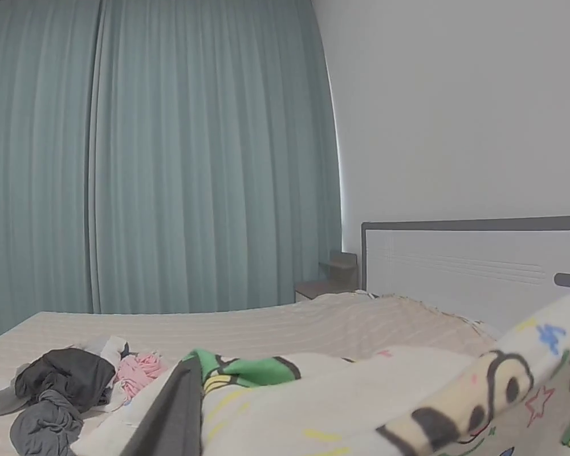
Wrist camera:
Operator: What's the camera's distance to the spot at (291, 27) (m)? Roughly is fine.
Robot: 2.08 metres
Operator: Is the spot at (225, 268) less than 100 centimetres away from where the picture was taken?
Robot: no
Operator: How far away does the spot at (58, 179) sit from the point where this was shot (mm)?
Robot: 1500 millimetres
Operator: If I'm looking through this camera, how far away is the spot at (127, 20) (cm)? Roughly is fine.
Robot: 164 centimetres
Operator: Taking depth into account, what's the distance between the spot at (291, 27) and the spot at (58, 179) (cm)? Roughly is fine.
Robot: 209 centimetres
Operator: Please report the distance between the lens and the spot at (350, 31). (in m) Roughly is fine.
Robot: 1.77 metres
